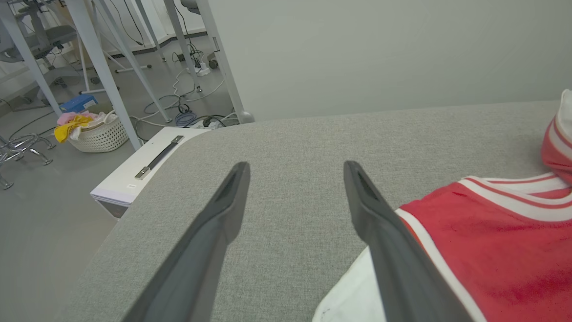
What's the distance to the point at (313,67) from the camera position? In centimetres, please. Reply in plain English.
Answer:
Along the camera's viewing axis, the point at (313,67) is 57.5 centimetres out.
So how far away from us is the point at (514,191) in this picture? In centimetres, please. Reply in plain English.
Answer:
The point at (514,191) has a depth from the camera of 20.5 centimetres.
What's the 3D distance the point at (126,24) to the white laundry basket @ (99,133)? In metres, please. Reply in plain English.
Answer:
The Euclidean distance from the point at (126,24) to the white laundry basket @ (99,133) measures 1.872 metres.
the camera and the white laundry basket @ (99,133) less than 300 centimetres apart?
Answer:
Yes.
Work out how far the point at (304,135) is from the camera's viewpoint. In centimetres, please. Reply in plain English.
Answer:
The camera sees the point at (304,135) at a depth of 36.4 centimetres.
